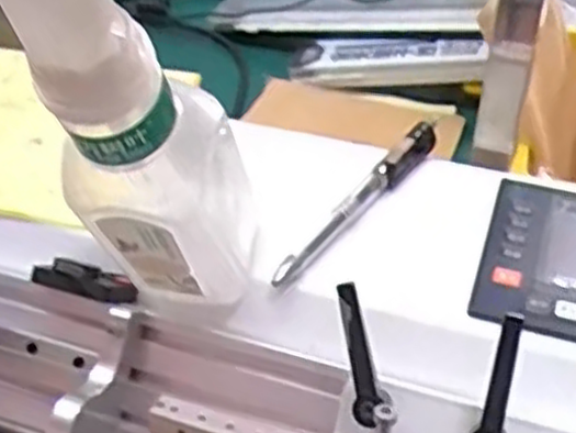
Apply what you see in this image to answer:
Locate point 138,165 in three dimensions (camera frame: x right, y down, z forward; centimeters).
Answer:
(-5.3, -1.8, 30.2)

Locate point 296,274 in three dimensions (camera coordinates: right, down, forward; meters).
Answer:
(0.004, 0.026, 0.391)

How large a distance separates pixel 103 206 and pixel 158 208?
0.02 meters

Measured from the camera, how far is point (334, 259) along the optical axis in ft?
1.32

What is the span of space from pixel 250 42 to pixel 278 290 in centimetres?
63.0

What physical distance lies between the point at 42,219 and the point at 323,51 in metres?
0.50

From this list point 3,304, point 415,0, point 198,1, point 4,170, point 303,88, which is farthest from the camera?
point 198,1

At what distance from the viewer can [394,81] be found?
2.896 ft

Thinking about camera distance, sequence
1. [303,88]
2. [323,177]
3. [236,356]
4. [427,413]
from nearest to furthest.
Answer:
[427,413] < [236,356] < [323,177] < [303,88]

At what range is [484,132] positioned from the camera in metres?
0.45

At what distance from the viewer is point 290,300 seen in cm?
39.2

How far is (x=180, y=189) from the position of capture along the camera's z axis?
0.32 meters

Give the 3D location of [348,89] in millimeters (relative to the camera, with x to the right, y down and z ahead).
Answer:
(62, -130, 874)

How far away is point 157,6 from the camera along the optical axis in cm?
128.4

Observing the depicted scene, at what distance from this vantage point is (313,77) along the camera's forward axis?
0.86m

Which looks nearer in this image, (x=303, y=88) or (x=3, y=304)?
(x=3, y=304)

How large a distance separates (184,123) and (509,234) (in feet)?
0.63

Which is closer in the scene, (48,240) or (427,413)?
(427,413)

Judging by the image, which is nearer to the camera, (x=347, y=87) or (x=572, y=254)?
(x=572, y=254)

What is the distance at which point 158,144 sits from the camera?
29.1 cm

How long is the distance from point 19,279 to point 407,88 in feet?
1.83

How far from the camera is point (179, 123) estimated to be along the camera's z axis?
0.28m

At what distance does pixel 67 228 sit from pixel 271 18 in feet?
2.25
